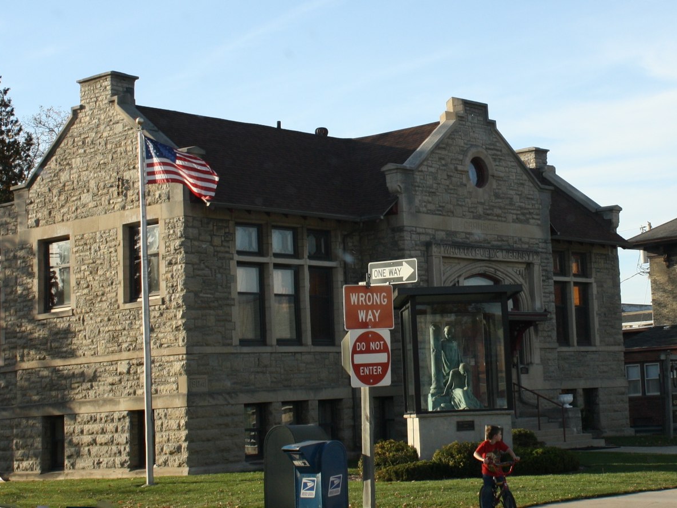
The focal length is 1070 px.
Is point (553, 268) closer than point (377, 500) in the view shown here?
No

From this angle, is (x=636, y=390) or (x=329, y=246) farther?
(x=636, y=390)

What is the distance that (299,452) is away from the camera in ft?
39.7

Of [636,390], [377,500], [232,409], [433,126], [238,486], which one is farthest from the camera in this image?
[636,390]

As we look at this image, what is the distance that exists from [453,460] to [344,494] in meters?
6.80

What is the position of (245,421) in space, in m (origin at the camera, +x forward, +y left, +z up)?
(23.89, 2.08, -3.74)

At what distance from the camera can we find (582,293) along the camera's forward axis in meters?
32.6

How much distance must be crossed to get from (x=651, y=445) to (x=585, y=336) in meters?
5.34

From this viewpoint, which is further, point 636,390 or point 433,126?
point 636,390

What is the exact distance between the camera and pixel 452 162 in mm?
27126

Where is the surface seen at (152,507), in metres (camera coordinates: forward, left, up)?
(16.84, 2.94, -4.00)

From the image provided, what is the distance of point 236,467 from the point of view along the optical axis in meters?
23.2

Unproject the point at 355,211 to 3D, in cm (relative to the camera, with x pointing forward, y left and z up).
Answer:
(2617, -41, 104)

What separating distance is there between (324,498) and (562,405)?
1629 centimetres

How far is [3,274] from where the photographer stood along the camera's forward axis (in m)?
27.6

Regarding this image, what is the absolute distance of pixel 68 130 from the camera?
86.7 ft

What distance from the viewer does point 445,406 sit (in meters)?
19.7

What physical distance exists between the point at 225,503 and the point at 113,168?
11.1 metres

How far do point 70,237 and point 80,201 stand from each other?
3.07 feet

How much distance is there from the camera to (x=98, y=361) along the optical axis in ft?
81.1

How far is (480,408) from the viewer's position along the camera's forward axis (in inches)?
779

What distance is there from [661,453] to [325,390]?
782 centimetres

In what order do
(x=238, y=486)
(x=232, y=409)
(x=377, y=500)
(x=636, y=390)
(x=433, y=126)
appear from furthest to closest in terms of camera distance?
1. (x=636, y=390)
2. (x=433, y=126)
3. (x=232, y=409)
4. (x=238, y=486)
5. (x=377, y=500)
